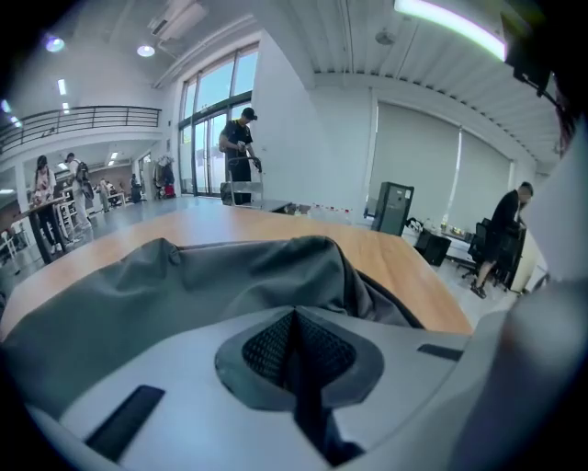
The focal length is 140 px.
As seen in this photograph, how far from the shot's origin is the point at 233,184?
178.1cm

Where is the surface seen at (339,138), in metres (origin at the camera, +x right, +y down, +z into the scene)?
(0.805, -1.706, 2.031)

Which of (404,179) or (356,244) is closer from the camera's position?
(356,244)

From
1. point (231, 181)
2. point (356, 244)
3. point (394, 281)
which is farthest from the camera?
point (231, 181)

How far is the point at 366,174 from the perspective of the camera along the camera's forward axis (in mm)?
2090

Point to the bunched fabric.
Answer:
(322, 254)

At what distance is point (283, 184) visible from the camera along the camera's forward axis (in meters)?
2.650

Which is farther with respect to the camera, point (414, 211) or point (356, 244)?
point (414, 211)

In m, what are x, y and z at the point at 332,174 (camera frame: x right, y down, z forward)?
(0.697, -1.117, 2.288)

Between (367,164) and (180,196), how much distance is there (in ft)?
18.789

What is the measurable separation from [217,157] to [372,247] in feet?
14.086

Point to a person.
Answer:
[241, 152]

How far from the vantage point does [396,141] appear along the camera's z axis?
1.807 meters

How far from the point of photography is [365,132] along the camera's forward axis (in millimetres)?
1851

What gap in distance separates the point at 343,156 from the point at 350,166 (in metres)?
0.205

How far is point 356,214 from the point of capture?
2.356m

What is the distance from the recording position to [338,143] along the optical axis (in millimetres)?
2067

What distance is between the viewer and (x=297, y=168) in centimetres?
246.1

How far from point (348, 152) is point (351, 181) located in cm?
51.7
